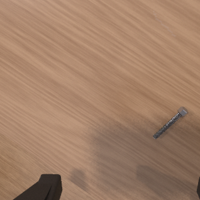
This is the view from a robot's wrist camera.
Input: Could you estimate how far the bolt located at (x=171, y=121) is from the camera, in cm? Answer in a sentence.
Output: The estimated depth of the bolt located at (x=171, y=121) from the camera is 12.5 cm.
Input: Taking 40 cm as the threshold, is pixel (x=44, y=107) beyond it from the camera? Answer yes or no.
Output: No
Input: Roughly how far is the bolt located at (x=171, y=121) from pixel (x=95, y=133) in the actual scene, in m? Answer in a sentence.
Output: The distance of the bolt located at (x=171, y=121) from pixel (x=95, y=133) is about 0.051 m.
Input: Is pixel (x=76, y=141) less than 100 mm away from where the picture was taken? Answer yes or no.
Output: No
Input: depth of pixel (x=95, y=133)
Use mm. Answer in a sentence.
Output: From the viewpoint of this photo, pixel (x=95, y=133) is 151 mm away.
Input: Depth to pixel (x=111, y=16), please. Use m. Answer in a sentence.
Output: The distance from the camera to pixel (x=111, y=16) is 0.120 m.
